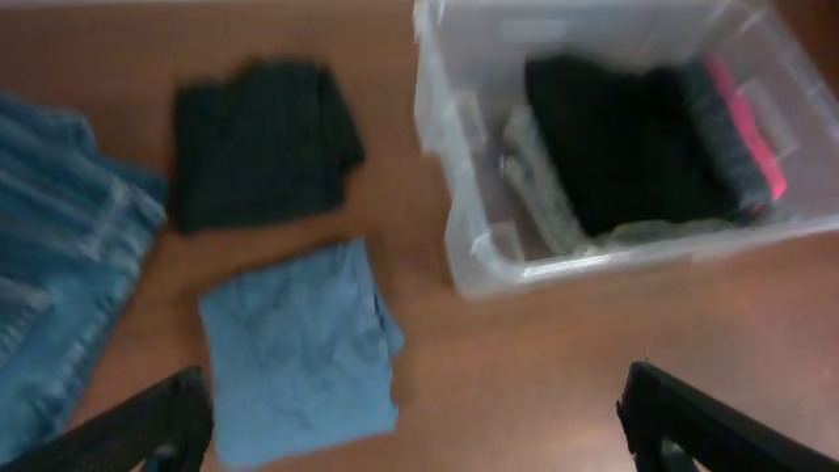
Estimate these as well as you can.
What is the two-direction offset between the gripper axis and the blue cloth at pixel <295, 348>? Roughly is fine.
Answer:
left 10 centimetres, down 15 centimetres
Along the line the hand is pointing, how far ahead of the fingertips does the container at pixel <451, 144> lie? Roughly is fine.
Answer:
25 centimetres
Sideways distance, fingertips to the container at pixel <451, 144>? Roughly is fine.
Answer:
right 2 centimetres
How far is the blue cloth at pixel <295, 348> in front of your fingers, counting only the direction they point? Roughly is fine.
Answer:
19 centimetres
